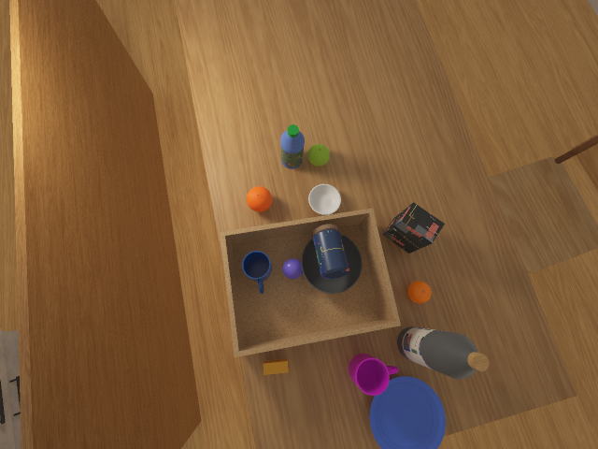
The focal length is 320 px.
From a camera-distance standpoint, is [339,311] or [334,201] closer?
[339,311]

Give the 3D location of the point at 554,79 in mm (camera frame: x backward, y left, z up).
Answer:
(-2128, -1705, 963)

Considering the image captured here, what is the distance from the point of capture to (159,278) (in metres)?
1.389

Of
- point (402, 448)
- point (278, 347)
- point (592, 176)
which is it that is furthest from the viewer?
point (592, 176)

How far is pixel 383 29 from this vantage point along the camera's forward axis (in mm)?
1139

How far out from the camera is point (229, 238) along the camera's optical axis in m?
0.844

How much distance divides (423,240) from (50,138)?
3.291ft

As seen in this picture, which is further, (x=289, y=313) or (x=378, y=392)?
(x=289, y=313)

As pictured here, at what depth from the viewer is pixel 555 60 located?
7.117 feet

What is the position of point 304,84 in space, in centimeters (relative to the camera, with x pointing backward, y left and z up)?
(-106.5, -1.7, 46.7)

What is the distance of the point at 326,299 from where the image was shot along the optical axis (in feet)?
2.916

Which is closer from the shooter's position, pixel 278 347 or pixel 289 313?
pixel 278 347

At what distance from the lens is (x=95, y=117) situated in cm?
112.2

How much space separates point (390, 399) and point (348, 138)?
75.9 centimetres

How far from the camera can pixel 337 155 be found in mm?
1005

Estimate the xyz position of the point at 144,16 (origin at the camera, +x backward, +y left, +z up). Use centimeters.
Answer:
(-210.3, 102.0, 137.1)

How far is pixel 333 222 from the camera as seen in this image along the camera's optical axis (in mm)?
865

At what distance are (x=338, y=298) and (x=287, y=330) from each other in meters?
0.166

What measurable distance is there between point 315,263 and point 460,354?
42.0 centimetres

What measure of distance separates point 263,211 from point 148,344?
66.4cm

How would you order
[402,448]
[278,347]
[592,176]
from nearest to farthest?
[278,347], [402,448], [592,176]

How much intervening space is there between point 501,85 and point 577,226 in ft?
3.866

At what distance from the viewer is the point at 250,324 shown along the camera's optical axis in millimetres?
863
